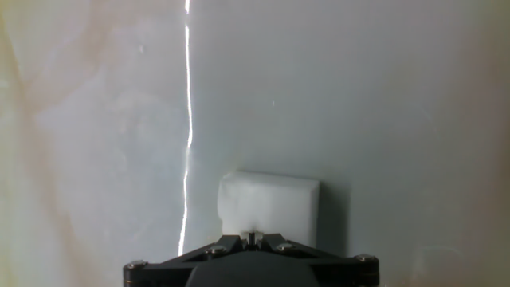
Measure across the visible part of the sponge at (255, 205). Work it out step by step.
Real size: about 7.1 cm
Endpoints: (217, 200), (317, 214)
Apparent size = sqrt((317 - 217)^2 + (214 - 200)^2) = 101 px
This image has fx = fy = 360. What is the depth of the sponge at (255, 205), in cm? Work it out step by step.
Distance = focal length * real size / apparent size = 360 * 7.1 / 101 = 25.3 cm
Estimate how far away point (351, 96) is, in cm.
24.0
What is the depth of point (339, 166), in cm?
24.8
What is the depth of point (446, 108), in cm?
22.2
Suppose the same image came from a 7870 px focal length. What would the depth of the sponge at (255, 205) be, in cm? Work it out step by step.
Distance = focal length * real size / apparent size = 7870 * 7.1 / 101 = 553.2 cm
